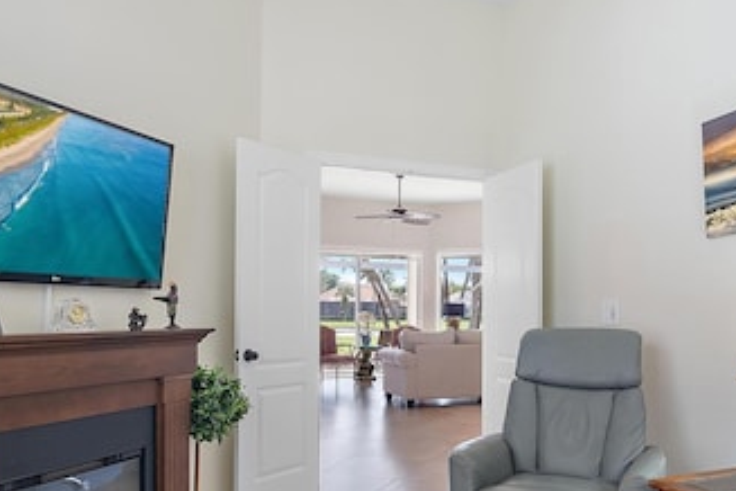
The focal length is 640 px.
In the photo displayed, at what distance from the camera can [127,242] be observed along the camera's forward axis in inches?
114

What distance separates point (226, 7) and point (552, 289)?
2502 millimetres

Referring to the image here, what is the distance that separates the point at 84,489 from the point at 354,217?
8.64 m

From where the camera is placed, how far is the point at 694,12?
3097 mm

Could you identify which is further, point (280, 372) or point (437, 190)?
point (437, 190)

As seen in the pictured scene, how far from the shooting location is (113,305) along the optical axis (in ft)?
9.75

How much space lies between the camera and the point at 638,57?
343 centimetres

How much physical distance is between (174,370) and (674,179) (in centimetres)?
254

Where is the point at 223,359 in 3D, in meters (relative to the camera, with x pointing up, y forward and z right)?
(-0.66, 3.63, -0.81)

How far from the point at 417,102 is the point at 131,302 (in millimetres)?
2272

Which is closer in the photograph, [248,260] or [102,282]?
[102,282]

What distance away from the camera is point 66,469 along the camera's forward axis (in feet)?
7.86

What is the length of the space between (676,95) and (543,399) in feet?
5.30

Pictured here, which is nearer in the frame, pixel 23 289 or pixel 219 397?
pixel 23 289

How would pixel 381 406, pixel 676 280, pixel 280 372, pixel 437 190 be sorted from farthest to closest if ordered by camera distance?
pixel 437 190, pixel 381 406, pixel 280 372, pixel 676 280

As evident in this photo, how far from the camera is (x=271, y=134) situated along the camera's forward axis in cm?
404

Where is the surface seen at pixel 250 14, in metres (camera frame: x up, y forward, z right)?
(1.32, 4.01, -0.67)

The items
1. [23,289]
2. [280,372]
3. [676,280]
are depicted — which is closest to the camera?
[23,289]

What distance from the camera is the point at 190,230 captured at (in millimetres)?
3486

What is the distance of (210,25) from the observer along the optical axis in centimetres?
371

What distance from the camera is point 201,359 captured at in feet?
11.5

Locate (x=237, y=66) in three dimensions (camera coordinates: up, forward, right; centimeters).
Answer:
(100, 389, -73)

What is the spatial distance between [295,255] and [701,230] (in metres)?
2.18
